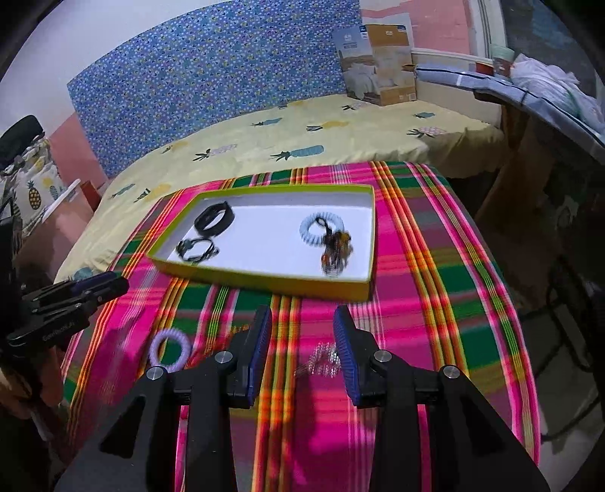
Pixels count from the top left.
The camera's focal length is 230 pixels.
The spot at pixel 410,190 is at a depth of 308 millimetres.
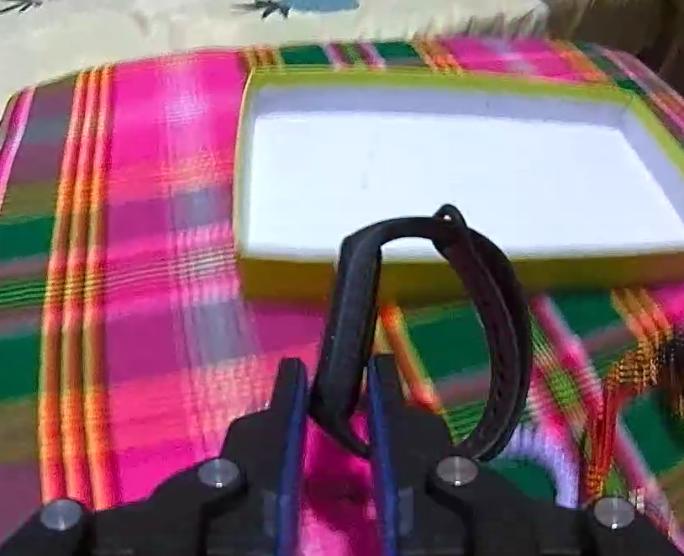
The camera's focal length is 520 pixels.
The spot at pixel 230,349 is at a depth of 210 millimetres.
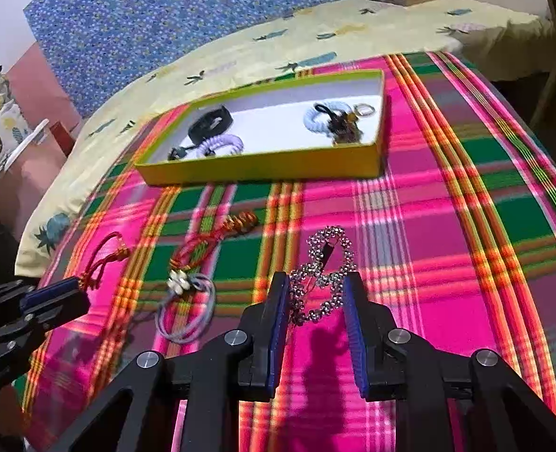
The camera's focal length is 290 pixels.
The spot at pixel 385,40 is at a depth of 639 millimetres.
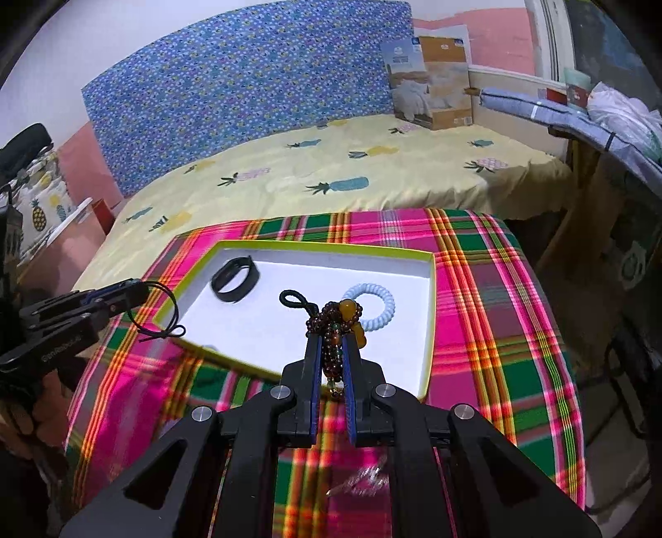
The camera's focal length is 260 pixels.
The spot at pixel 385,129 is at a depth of 1090 millimetres.
